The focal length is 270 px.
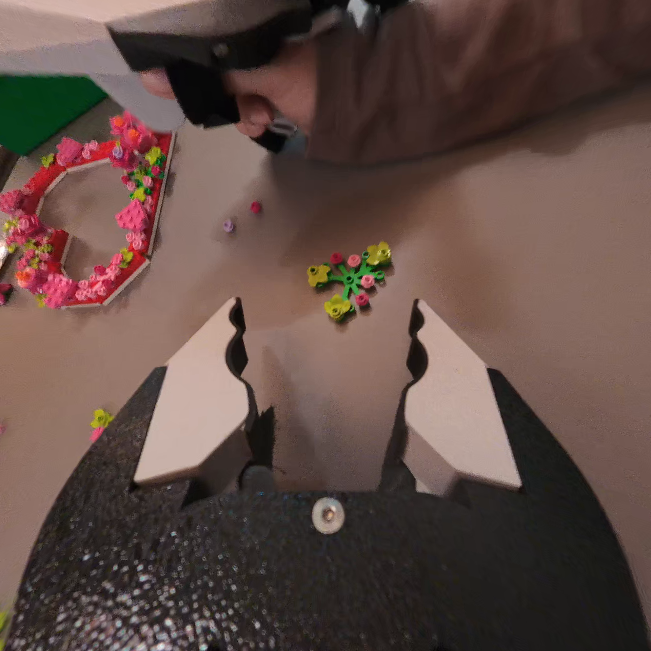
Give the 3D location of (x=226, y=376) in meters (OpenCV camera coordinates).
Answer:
(-0.030, 0.016, 0.084)

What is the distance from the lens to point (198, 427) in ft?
0.227

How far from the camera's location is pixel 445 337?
102 mm

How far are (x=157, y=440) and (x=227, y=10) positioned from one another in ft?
0.477

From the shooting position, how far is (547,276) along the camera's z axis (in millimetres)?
140

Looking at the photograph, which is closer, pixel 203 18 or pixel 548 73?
pixel 203 18

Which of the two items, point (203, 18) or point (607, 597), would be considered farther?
point (203, 18)

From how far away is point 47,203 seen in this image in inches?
10.72

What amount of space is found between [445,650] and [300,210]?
20.2cm

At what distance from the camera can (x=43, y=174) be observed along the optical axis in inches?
10.56

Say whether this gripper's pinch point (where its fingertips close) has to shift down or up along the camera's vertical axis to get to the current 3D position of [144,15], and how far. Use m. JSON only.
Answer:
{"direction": "up", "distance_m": 0.093}

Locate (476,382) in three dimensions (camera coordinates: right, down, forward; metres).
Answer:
(0.046, 0.017, 0.083)

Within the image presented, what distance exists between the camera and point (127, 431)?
6.8 cm

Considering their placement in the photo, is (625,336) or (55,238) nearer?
(625,336)

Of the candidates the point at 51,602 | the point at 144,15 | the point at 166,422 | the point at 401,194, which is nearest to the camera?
the point at 51,602

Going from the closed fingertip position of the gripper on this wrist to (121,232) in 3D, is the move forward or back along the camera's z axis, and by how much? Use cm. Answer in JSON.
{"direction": "forward", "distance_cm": 8.0}

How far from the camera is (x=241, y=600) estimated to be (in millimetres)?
40

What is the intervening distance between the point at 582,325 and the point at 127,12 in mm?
223

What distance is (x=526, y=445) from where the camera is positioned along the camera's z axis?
0.066 meters

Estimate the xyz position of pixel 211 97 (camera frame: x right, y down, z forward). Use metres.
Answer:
(-0.051, -0.103, 0.123)

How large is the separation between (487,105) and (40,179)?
390 millimetres

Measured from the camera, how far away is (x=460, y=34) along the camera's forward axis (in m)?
0.133

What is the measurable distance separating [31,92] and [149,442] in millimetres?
411

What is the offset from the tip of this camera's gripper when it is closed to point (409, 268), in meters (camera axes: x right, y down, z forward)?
(0.049, -0.019, 0.008)

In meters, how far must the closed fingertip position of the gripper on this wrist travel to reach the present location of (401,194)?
0.087

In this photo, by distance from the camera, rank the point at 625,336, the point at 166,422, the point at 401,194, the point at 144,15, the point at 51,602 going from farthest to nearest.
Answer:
1. the point at 401,194
2. the point at 625,336
3. the point at 144,15
4. the point at 166,422
5. the point at 51,602

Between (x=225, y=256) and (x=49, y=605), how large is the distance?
0.183m
